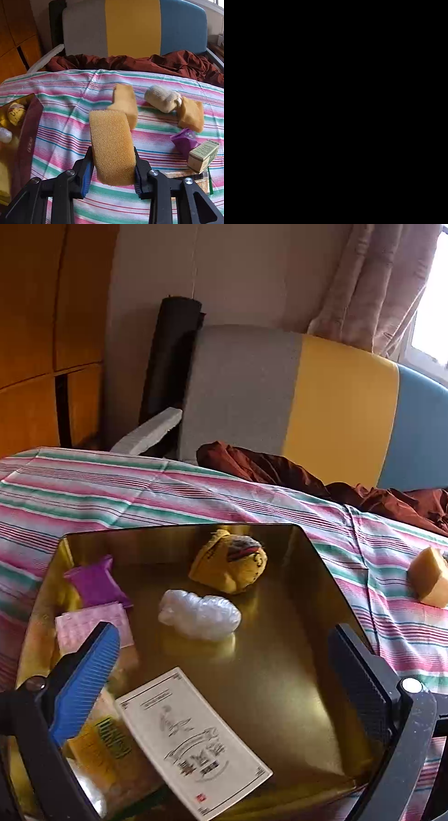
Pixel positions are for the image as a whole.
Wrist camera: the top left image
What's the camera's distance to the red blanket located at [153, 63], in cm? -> 37.0 cm
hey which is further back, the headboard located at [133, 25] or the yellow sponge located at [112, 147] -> the headboard
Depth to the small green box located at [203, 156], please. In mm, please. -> 130 mm
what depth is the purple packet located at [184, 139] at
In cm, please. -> 17.3 cm
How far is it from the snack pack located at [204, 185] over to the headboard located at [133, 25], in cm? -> 91.9 cm
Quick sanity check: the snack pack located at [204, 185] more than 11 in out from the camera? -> nope
